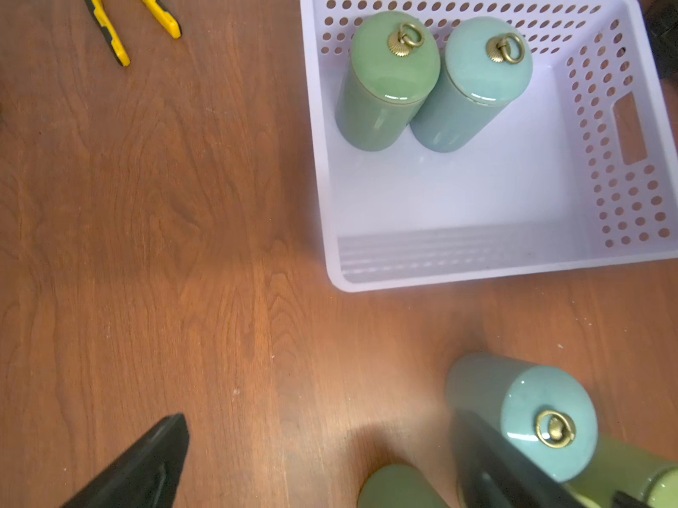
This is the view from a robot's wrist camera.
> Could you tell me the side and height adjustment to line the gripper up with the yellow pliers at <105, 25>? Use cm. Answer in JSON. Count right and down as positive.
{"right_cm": -22.1, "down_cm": -15.7}
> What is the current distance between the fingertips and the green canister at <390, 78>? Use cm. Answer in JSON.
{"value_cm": 24.4}
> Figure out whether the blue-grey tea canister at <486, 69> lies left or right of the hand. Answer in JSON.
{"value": "right"}
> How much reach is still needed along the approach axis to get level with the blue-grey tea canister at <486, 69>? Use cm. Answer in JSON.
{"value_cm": 22.2}
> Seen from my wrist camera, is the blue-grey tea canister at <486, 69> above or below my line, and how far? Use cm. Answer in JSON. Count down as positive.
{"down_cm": -11.4}
